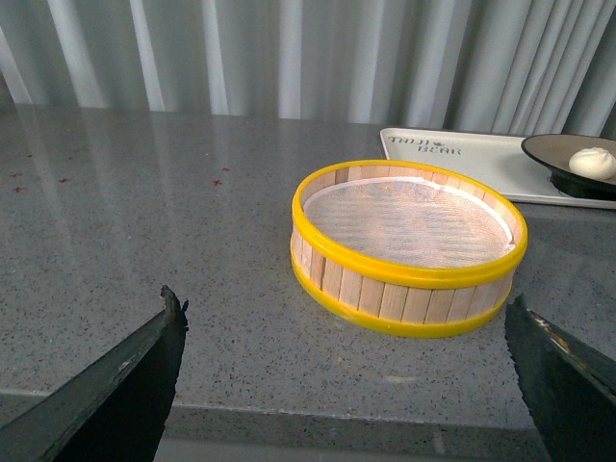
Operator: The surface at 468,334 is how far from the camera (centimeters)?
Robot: 31.9 cm
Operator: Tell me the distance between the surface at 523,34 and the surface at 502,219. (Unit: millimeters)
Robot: 497 mm
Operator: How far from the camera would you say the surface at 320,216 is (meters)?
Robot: 0.406 m
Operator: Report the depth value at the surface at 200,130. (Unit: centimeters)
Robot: 73.5 cm
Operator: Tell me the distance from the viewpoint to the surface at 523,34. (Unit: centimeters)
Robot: 68.6 cm
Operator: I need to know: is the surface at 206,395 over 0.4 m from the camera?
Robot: No
